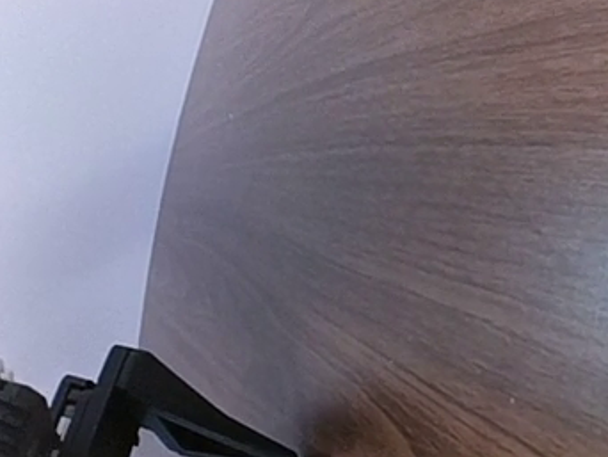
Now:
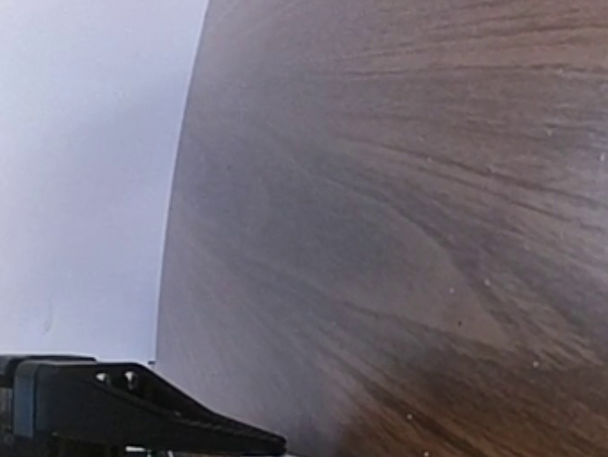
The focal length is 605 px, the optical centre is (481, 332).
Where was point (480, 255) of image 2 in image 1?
[430, 448]
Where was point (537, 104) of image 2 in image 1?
[470, 345]
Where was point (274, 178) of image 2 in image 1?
[256, 325]
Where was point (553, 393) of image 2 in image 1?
out of view
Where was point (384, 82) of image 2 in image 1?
[354, 280]
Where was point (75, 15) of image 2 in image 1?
[56, 111]
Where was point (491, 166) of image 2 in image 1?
[437, 383]
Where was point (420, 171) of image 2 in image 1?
[384, 369]
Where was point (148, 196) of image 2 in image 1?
[123, 290]
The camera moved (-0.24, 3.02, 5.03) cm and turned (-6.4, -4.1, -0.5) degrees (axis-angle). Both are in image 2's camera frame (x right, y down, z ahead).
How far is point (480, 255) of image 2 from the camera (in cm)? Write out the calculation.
Same point in image 1: (430, 448)
Lens distortion: small
Corrected for the turn = (430, 448) rotated by (6.4, 4.1, 0.5) degrees = (473, 379)
Shift in y = 379 − 255 = 124 px
Pixels from centre = 379 − 332 = 47 px
Depth = (focal length × move down − pixels from centre × move ahead) ÷ shift = (605 × 3.02 − 47 × 5.03) ÷ 124 = (1827.1 − 236.41) ÷ 124 = 1590.69 ÷ 124 = 12.8 cm
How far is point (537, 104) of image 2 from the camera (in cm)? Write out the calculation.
Same point in image 1: (470, 345)
Lens distortion: too large to triangulate
Depth by eye ≈ 11.3 cm
